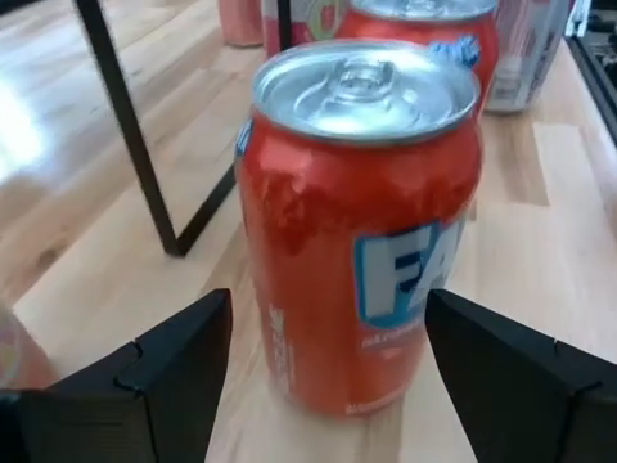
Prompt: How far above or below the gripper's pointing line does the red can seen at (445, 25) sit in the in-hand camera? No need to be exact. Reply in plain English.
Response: That's 8 centimetres up, gripper frame.

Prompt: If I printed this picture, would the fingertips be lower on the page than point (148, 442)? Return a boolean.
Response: False.

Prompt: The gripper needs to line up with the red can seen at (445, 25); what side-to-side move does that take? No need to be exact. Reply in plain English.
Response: For the red can seen at (445, 25): 6 centimetres right.

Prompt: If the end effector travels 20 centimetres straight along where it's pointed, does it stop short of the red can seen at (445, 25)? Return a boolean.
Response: False

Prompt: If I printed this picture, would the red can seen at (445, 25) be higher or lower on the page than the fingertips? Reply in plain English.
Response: The red can seen at (445, 25) is higher in the picture.

